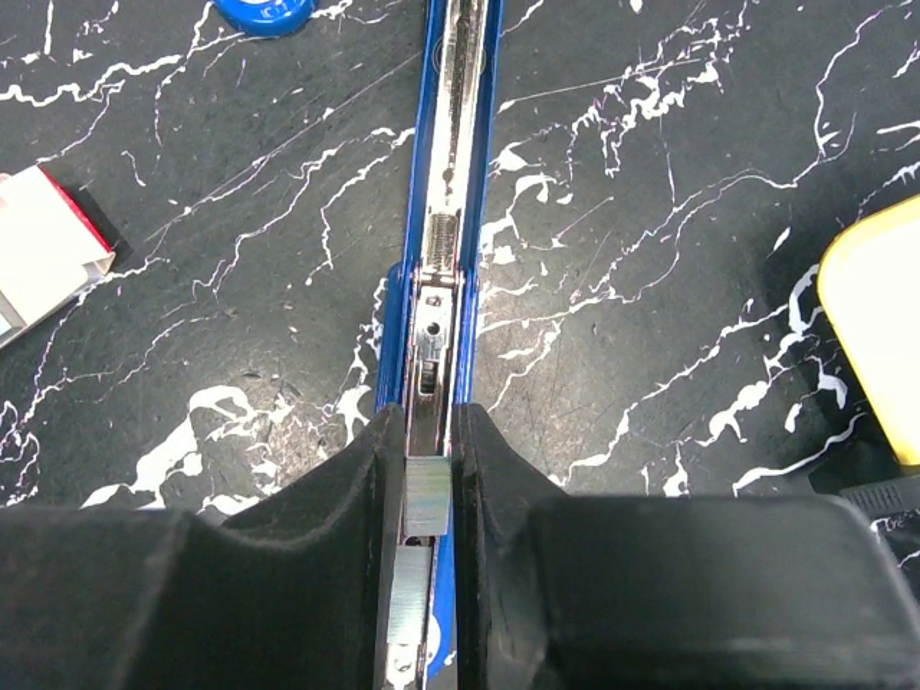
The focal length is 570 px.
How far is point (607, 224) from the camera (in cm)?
20.8
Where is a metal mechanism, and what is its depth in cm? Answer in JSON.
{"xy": [439, 281], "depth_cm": 17.9}
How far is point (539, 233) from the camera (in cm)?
20.6
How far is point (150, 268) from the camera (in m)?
0.194
